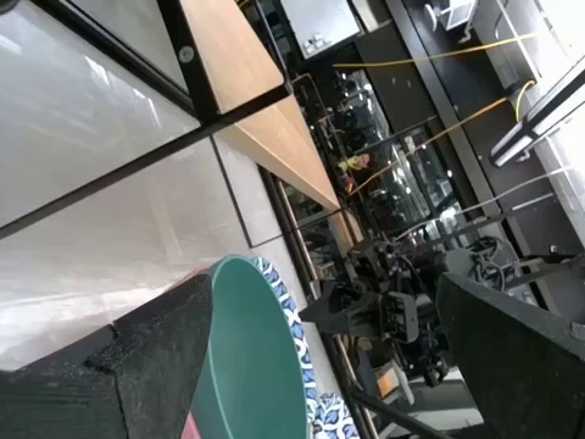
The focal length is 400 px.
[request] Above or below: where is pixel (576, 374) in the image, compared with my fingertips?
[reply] Below.
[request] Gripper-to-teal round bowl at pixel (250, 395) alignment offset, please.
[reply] 3.9 centimetres to the left, 15.7 centimetres down.
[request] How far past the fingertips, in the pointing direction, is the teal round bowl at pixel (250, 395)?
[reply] Approx. 12.7 centimetres.
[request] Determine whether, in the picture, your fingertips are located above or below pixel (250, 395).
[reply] Above.
